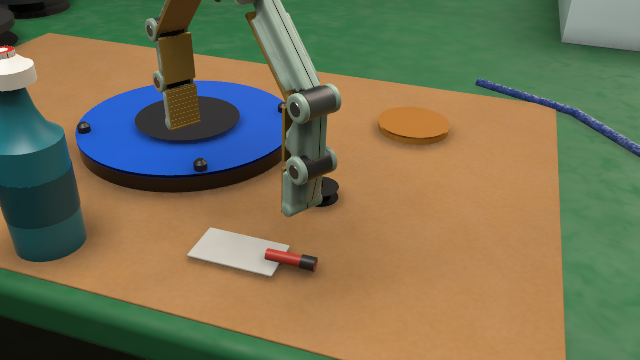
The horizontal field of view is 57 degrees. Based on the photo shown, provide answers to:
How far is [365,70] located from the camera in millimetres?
1036

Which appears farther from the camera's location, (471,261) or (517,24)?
(517,24)

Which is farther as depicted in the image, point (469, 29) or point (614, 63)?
point (469, 29)

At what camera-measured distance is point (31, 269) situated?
0.56 meters

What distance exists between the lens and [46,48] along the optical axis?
1.08 m

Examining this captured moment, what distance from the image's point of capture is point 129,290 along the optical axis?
0.54m

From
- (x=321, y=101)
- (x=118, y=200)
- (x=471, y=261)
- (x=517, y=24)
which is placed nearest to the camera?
(x=321, y=101)

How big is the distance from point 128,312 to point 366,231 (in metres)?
0.25

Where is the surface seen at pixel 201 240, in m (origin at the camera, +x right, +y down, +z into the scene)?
(-0.120, 0.061, 0.597)

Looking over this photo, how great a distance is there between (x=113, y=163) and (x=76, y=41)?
0.55 meters

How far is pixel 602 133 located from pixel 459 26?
520 millimetres

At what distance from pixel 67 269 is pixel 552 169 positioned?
1.891ft

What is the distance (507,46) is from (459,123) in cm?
39.8

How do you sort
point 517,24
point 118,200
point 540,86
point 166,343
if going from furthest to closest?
point 517,24 → point 540,86 → point 118,200 → point 166,343

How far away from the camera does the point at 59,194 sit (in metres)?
0.55

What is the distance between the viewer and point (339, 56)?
109.4 cm

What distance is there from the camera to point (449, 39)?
1.20 metres

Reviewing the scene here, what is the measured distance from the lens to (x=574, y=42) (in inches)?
46.77

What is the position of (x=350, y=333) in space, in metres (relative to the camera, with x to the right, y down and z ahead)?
(0.026, 0.130, 0.501)

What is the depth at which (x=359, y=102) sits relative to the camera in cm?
91.2

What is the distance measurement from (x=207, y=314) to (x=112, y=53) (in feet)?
2.33

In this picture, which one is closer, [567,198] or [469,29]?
[567,198]

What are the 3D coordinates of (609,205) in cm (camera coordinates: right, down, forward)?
(33.6, 3.0, 68.5)
